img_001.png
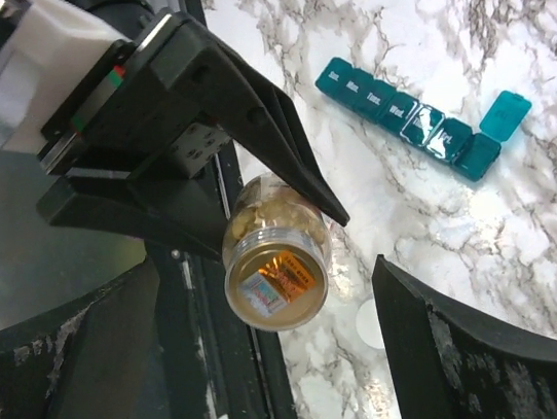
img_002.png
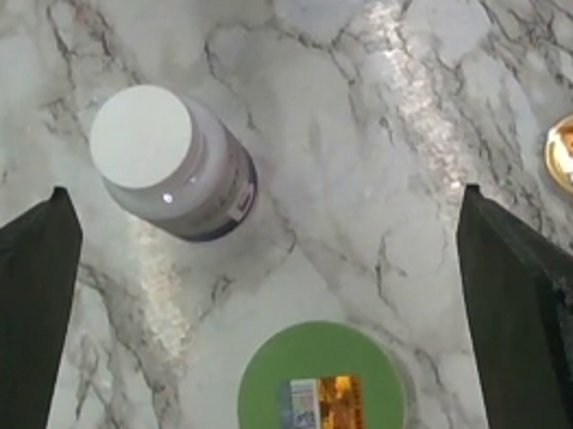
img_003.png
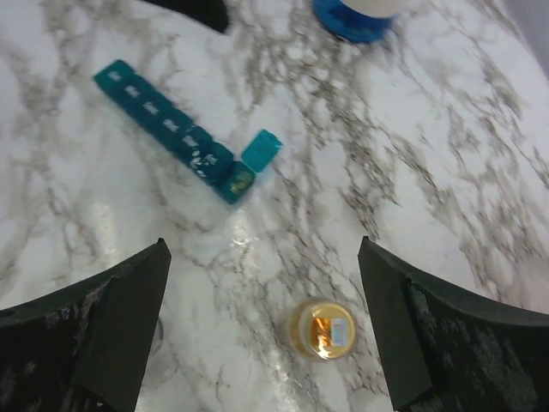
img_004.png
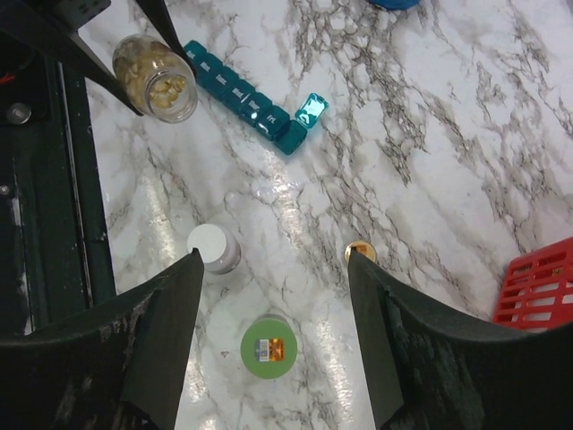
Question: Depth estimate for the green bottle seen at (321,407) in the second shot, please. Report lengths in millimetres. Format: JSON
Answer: {"result_mm": 256}

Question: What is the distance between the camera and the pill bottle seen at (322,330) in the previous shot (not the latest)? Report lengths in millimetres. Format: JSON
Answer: {"result_mm": 232}

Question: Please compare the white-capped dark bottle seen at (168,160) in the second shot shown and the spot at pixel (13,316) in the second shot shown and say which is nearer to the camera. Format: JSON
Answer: {"result": "spot at pixel (13,316) in the second shot shown"}

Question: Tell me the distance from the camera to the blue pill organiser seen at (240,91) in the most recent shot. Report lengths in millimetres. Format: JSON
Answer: {"result_mm": 445}

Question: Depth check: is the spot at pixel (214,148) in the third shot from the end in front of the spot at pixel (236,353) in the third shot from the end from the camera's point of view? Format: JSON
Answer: {"result": true}

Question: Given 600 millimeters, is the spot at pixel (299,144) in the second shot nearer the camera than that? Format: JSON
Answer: {"result": true}

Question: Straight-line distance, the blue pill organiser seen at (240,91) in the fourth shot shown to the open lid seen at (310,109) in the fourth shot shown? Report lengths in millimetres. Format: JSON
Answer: {"result_mm": 93}

